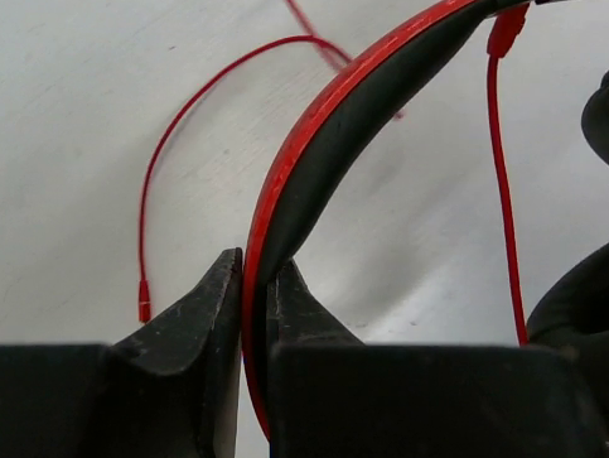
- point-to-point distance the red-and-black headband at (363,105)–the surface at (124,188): 217 mm
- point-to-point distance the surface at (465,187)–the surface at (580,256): 92 mm
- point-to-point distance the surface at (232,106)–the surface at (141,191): 76 mm
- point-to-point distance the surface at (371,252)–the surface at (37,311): 206 mm
